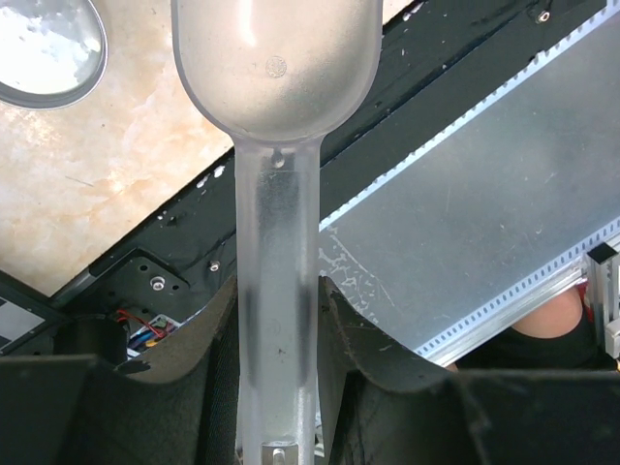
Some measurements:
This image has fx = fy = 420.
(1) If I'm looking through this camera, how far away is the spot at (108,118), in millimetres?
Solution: 280
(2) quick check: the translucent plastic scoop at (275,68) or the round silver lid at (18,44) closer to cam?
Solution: translucent plastic scoop
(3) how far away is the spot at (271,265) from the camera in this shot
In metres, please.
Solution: 0.119
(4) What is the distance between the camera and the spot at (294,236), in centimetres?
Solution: 11.8
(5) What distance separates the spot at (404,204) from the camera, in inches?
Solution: 17.4
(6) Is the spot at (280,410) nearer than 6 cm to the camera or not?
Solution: no
